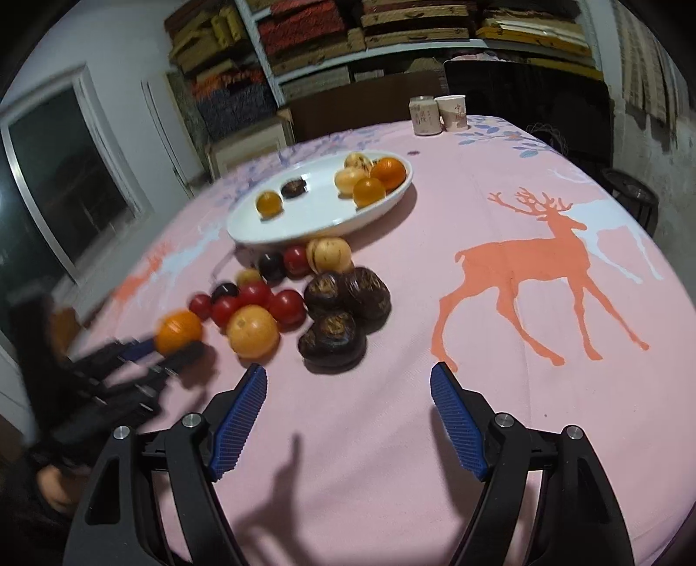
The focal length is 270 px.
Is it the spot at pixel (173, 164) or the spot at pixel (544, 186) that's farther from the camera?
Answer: From the camera's viewpoint, the farther of the spot at pixel (173, 164) and the spot at pixel (544, 186) is the spot at pixel (173, 164).
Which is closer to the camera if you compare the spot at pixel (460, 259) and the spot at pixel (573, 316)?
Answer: Of the spot at pixel (460, 259) and the spot at pixel (573, 316), the one in front from the camera's view is the spot at pixel (573, 316).
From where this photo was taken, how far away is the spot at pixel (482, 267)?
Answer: The camera is separated from the spot at pixel (482, 267) by 0.204 m.
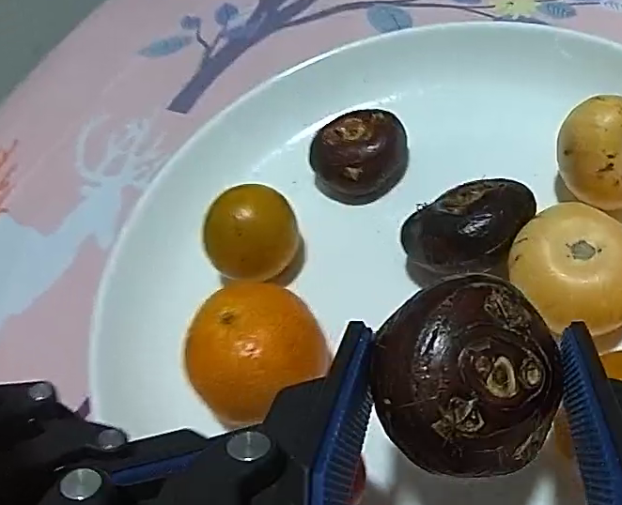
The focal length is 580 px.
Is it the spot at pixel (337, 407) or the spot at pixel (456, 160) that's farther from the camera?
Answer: From the camera's viewpoint, the farther of the spot at pixel (337, 407) and the spot at pixel (456, 160) is the spot at pixel (456, 160).
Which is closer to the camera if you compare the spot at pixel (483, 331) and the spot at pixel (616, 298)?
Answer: Of the spot at pixel (483, 331) and the spot at pixel (616, 298), the one in front from the camera's view is the spot at pixel (483, 331).
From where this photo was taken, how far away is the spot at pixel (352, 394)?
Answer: The camera is separated from the spot at pixel (352, 394) by 0.102 m.
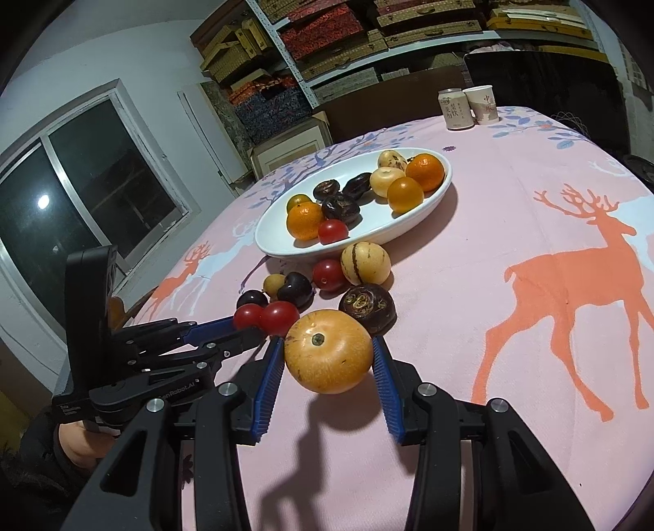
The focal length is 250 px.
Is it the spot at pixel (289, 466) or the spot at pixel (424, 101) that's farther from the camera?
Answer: From the camera's viewpoint, the farther of the spot at pixel (289, 466) and the spot at pixel (424, 101) is the spot at pixel (424, 101).
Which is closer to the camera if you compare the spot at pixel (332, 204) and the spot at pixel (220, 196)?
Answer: Of the spot at pixel (332, 204) and the spot at pixel (220, 196), the one in front from the camera's view is the spot at pixel (332, 204).
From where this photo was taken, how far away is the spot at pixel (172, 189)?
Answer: The camera is separated from the spot at pixel (172, 189) by 1.293 m.
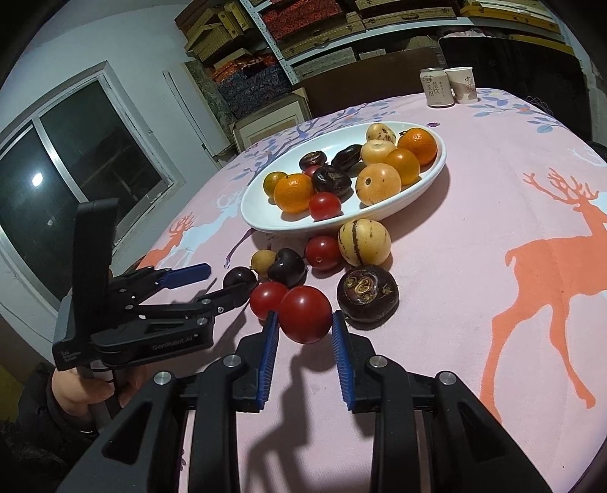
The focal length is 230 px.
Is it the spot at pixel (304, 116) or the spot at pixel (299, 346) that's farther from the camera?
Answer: From the camera's viewpoint, the farther of the spot at pixel (304, 116) and the spot at pixel (299, 346) is the spot at pixel (304, 116).
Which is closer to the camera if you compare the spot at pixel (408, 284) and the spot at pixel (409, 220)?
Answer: Of the spot at pixel (408, 284) and the spot at pixel (409, 220), the one in front from the camera's view is the spot at pixel (408, 284).
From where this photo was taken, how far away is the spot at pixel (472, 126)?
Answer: The camera is separated from the spot at pixel (472, 126) by 0.259 m.
